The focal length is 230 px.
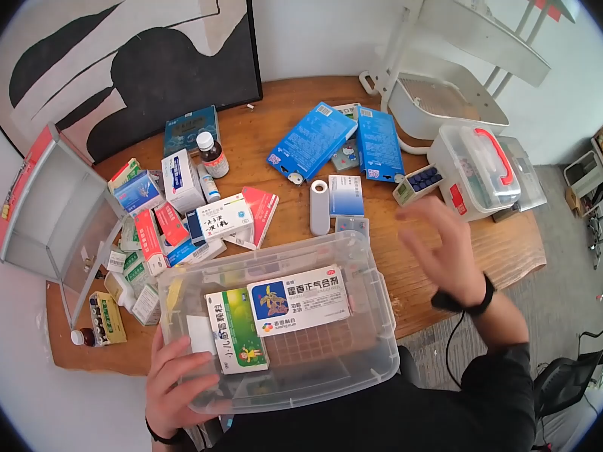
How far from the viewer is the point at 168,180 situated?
0.39 metres

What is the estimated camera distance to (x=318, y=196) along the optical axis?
1.462ft

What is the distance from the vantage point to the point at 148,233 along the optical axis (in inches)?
14.78

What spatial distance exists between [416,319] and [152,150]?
0.74 meters

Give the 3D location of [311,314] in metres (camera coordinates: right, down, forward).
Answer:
(0.015, 0.137, 0.339)

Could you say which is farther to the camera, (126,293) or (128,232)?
(128,232)

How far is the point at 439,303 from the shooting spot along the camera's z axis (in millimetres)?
309

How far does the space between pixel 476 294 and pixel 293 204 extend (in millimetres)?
361

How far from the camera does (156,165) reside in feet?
1.61

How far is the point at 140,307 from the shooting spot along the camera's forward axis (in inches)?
13.22

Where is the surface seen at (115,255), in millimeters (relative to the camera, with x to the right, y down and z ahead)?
(-375, 62, 353)

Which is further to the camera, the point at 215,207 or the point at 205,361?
the point at 215,207

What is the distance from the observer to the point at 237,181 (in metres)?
0.47

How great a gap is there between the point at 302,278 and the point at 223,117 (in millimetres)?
461

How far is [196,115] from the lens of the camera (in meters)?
0.50

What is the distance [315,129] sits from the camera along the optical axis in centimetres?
46.2

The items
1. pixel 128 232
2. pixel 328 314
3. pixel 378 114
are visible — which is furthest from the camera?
pixel 378 114

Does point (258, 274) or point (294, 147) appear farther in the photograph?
point (294, 147)

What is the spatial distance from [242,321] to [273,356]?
90 mm

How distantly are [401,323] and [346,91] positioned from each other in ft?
2.00

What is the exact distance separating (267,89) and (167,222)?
17.98 inches

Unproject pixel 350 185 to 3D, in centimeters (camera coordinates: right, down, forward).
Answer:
(9.8, -8.1, 45.1)

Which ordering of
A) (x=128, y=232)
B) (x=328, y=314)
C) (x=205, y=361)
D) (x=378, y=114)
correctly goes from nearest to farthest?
(x=205, y=361)
(x=328, y=314)
(x=128, y=232)
(x=378, y=114)
